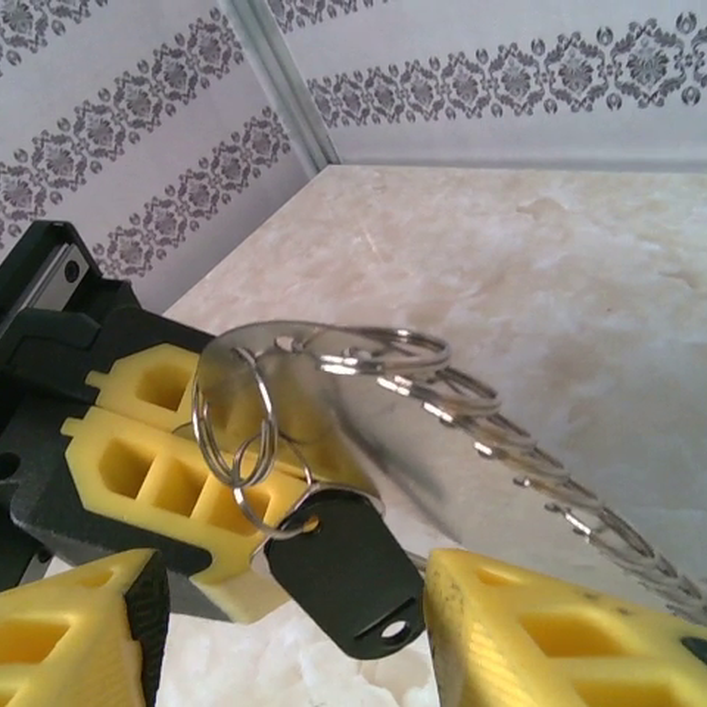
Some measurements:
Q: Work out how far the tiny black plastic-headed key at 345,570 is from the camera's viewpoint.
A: 10.9 cm
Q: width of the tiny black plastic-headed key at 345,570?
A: 2.1 cm
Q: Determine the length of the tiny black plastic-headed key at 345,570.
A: 3.2 cm
